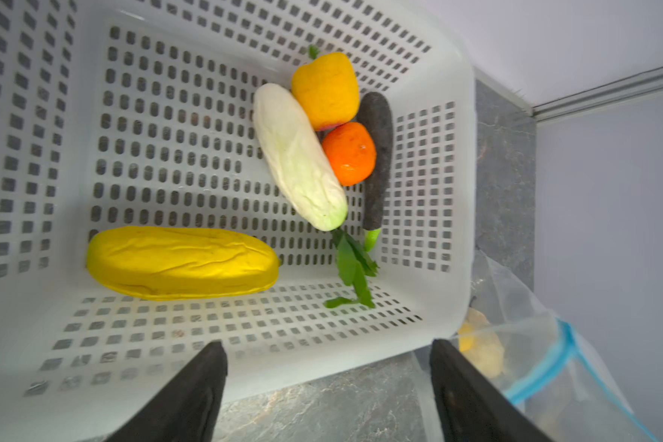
Which side should I shove the long yellow fruit at <149, 262> from, right or left, so it slides out of the frame across the more distant side edge? Left.
Suppose a check flags an error unless the long yellow fruit at <149, 262> sits left of the gripper from the camera's view. Would the check pass? Yes.
With equal real widths, which would appear wider in the image: the orange at <347, 145> or the long yellow fruit at <149, 262>? The long yellow fruit.
Turning the photo upside down by flipping it top to bottom, on which side would the white basket at <107, 86> appear, left or right? Left.
